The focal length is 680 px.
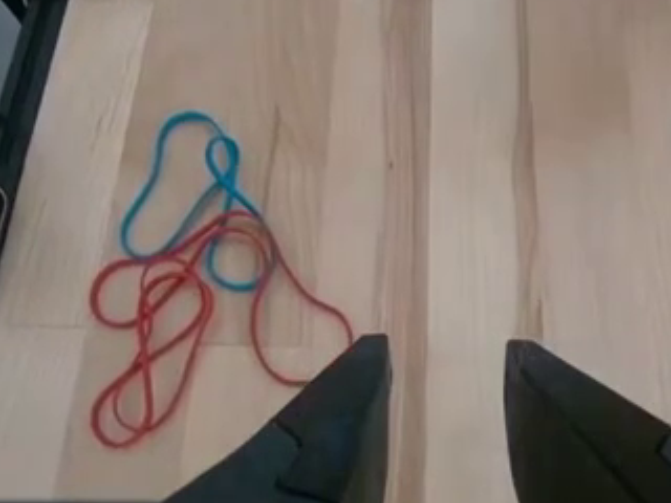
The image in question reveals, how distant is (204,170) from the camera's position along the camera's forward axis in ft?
1.019

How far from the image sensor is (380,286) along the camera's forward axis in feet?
0.935

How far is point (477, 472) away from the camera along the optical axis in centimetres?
25.5

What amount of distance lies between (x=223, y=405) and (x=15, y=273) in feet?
0.355

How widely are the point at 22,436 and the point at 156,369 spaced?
5.6 centimetres

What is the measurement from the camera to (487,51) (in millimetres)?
323

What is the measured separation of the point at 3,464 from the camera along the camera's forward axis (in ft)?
0.884

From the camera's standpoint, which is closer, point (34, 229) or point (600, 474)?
point (600, 474)

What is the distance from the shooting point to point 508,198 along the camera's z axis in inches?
11.60

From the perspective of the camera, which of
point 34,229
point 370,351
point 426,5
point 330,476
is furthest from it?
point 426,5

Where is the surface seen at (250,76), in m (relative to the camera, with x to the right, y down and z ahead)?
(-0.040, -0.083, 0.327)

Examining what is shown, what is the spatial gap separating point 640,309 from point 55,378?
0.786 ft

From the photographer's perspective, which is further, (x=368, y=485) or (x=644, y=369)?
(x=644, y=369)

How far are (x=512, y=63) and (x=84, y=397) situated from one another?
0.786 ft

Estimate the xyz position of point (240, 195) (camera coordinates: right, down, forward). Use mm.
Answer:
(-41, -24, 304)

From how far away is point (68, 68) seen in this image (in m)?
0.337

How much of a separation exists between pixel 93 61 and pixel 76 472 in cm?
19.0

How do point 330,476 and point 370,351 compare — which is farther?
point 370,351

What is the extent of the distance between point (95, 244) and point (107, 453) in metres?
0.089

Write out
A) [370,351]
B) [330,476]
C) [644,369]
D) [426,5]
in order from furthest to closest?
[426,5]
[644,369]
[370,351]
[330,476]

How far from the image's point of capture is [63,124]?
1.066 ft

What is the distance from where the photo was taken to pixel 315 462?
6.6 centimetres

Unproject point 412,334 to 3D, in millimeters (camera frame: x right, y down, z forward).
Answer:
(32, 34, 276)
